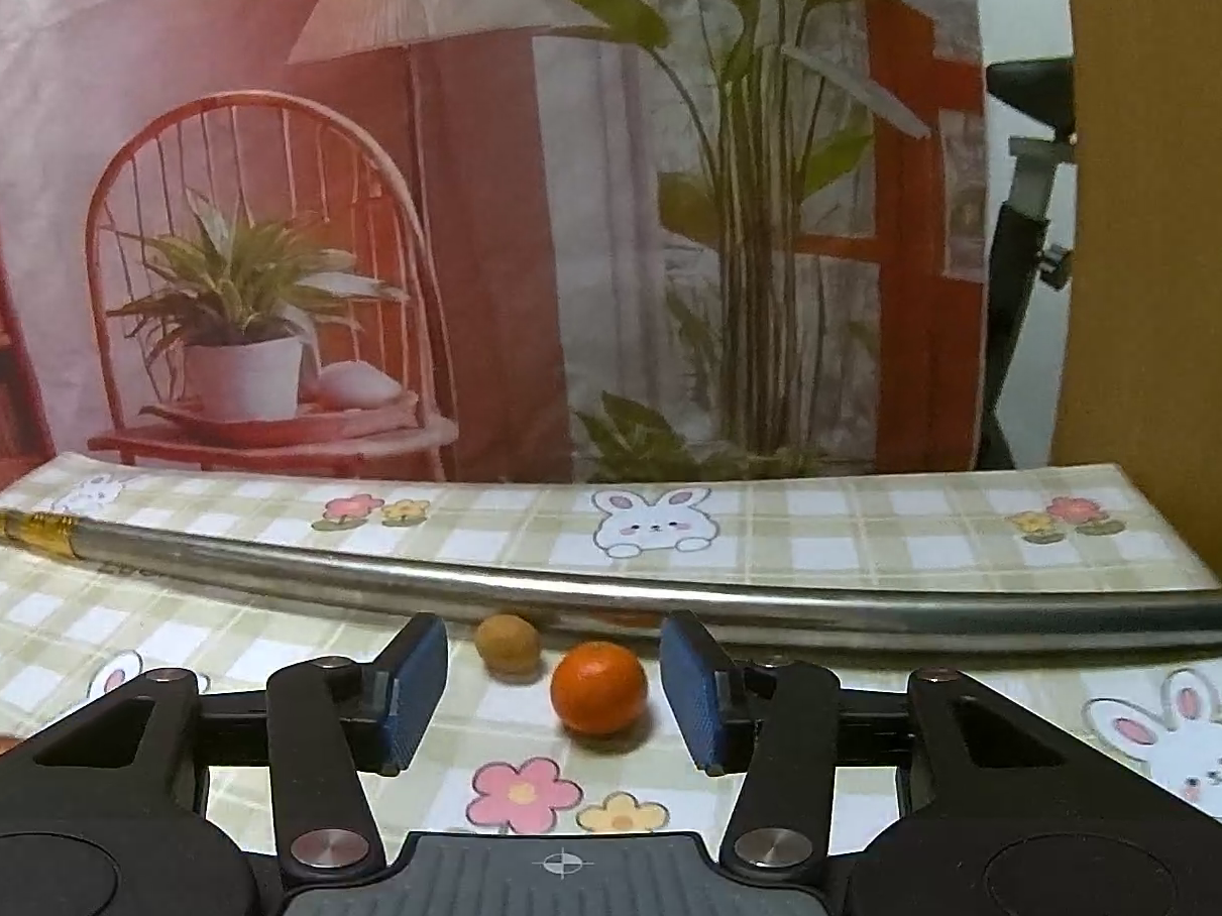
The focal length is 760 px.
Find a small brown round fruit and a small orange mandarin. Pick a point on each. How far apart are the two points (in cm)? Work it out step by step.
Small brown round fruit: at (506, 645), depth ≈ 34.8 cm
Small orange mandarin: at (599, 687), depth ≈ 30.0 cm
Offset in the image plane ≈ 4.2 cm
Depth offset = 34.8 - 30.0 = 4.8 cm
Total distance = √(offset in the image plane² + depth offset²) = √(4.2² + 4.8²) = 6.4 cm
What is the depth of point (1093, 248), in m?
0.448
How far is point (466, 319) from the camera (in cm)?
73.9
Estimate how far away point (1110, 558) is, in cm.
36.1
